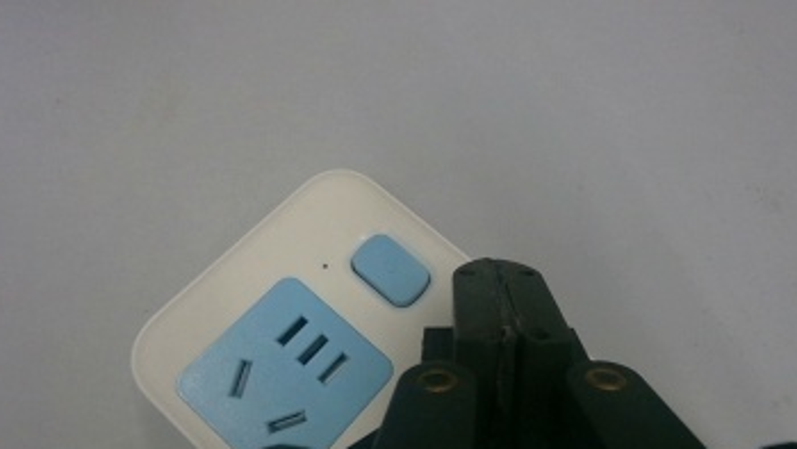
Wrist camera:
Which has less clearance from the photo's bottom edge, the blue button near column 390, row 270 or the power strip?
[A] the blue button
[B] the power strip
Answer: B
To slide the power strip away from the centre of the photo, which side of it should I push, right or left?
[A] right
[B] left
Answer: A
